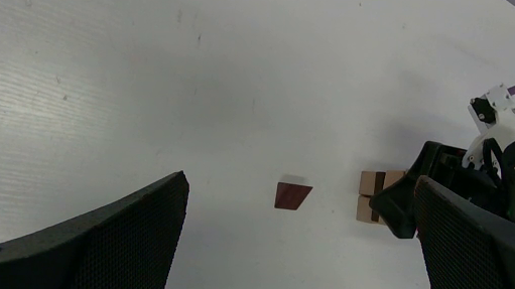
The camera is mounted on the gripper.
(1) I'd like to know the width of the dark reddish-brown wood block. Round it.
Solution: 3 cm.
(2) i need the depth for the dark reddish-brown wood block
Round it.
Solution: 44 cm.
